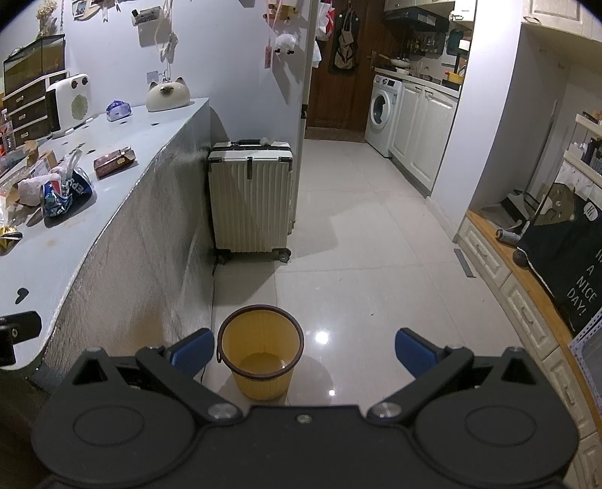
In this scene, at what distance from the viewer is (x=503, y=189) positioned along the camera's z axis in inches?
56.64

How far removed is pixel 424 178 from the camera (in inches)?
80.17

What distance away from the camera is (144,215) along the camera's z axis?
446 mm

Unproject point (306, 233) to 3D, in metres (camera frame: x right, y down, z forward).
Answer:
(-0.007, -0.163, 1.597)

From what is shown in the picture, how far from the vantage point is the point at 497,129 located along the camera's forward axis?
116.4 centimetres

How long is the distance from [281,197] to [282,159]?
17.2cm

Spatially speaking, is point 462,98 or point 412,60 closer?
point 462,98

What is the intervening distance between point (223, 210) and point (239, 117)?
43.2 centimetres

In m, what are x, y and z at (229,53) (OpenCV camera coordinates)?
(-0.323, -0.866, 0.898)

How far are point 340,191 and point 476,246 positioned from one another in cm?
104.6

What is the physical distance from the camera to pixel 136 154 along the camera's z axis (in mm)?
502

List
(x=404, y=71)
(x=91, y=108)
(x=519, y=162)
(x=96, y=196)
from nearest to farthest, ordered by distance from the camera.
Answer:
(x=96, y=196), (x=91, y=108), (x=519, y=162), (x=404, y=71)

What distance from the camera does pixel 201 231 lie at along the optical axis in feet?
3.330

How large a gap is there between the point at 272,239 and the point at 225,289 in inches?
12.67

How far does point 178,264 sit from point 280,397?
567 mm

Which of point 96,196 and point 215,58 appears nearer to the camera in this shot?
point 96,196

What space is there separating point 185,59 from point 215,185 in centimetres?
59.7

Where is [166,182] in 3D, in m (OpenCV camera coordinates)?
(-0.324, -0.182, 0.570)

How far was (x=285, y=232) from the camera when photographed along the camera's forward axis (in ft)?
4.244

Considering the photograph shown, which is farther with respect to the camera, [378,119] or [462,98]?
[378,119]

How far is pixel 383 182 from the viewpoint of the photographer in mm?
2231

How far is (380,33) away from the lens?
2361 millimetres

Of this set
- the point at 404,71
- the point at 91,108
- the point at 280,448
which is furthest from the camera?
the point at 404,71
